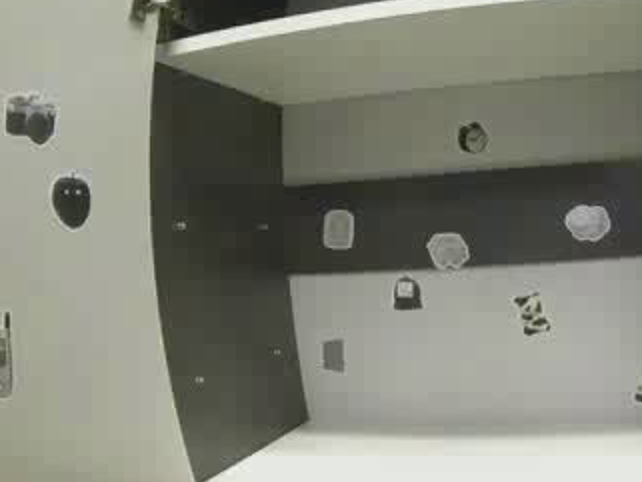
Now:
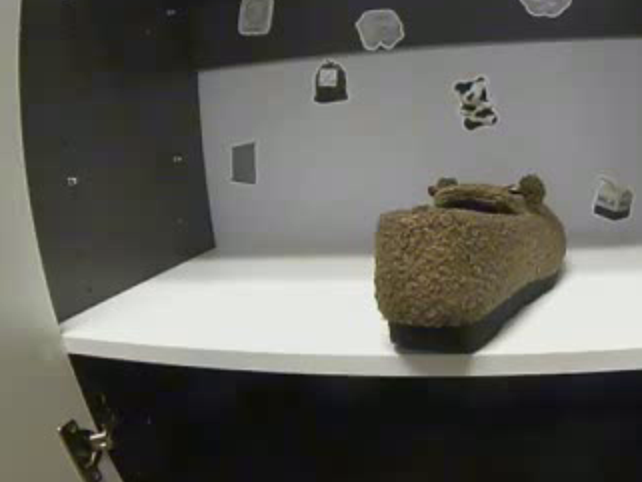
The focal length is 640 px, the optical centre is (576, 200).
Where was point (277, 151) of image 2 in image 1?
[362, 347]
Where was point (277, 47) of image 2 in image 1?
[358, 260]
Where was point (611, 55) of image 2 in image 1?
out of view
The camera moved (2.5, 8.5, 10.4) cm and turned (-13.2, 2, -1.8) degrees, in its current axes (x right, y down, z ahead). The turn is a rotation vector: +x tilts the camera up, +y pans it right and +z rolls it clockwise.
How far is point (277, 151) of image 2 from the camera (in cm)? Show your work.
Same point in image 1: (362, 347)
Lens distortion: too large to triangulate
Depth: about 60.7 cm
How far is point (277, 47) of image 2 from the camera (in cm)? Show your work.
Same point in image 1: (358, 260)
Lens distortion: too large to triangulate
Depth: about 58.6 cm
